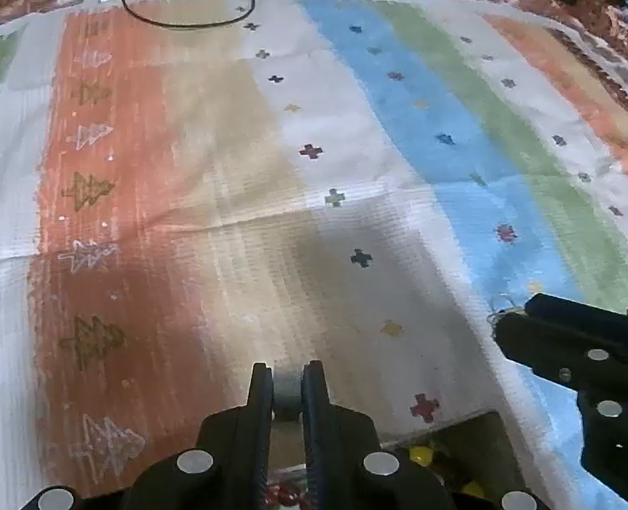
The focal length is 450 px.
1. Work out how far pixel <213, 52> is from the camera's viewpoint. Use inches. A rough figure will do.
Around 18 inches
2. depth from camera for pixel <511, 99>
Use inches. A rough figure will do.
Around 20 inches
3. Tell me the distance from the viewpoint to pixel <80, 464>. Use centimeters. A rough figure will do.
Around 20 centimeters
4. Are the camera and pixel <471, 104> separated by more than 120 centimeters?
No
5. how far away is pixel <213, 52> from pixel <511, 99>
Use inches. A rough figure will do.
Around 14 inches
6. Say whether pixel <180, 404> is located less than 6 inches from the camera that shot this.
No
